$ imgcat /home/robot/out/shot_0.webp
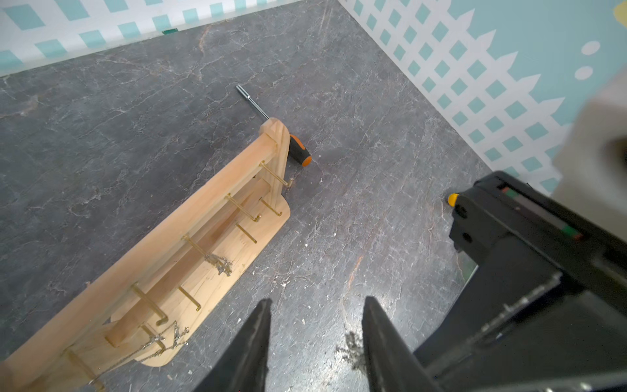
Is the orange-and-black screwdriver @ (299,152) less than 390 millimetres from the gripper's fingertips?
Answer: Yes
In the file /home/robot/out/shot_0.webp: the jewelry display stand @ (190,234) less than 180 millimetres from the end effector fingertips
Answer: Yes
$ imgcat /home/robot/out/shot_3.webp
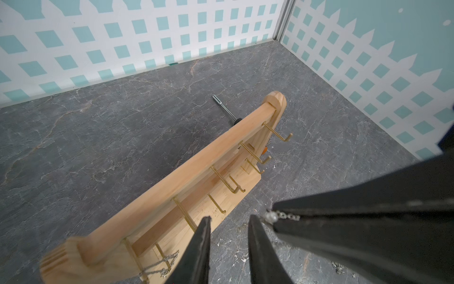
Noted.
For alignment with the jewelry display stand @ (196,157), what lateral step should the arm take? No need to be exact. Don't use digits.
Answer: Left by thirty millimetres
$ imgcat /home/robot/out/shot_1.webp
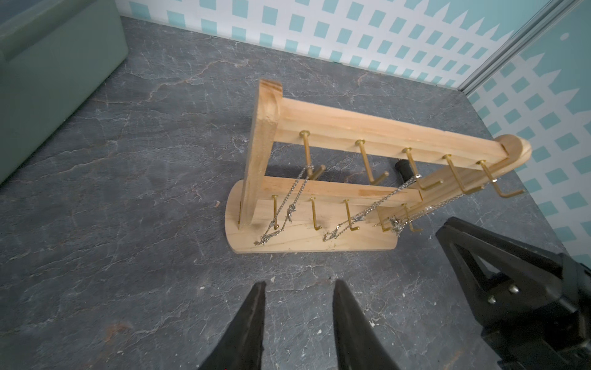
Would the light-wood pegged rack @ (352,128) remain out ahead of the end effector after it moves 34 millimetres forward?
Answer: Yes
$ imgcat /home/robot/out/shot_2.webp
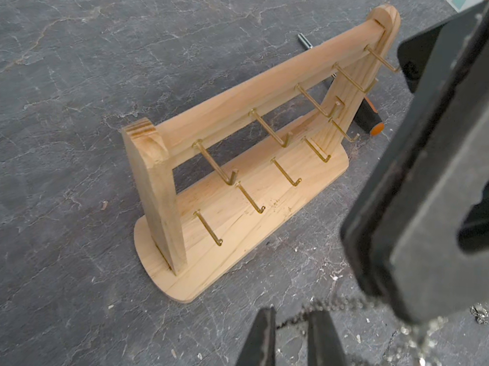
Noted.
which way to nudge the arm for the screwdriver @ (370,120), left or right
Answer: Right
